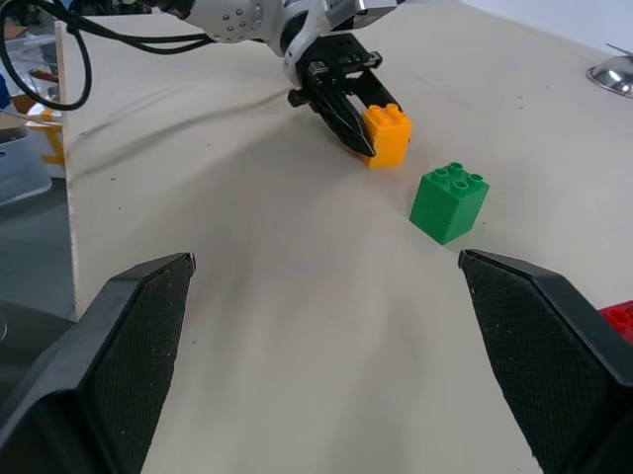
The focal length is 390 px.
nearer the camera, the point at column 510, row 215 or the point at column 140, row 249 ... The point at column 140, row 249
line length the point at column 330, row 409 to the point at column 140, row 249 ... 0.148 meters
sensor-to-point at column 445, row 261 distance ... 0.244 meters
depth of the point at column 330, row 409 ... 0.172 meters
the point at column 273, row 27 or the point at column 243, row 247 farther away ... The point at column 273, row 27
